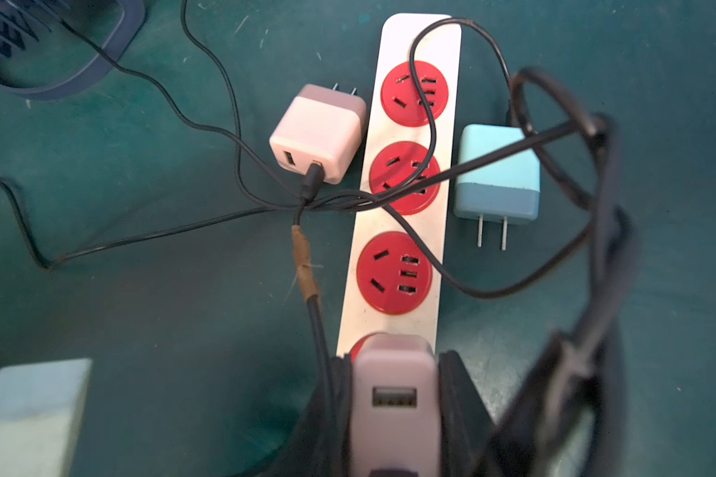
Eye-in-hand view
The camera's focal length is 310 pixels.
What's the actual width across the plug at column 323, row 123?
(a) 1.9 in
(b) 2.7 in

(a)

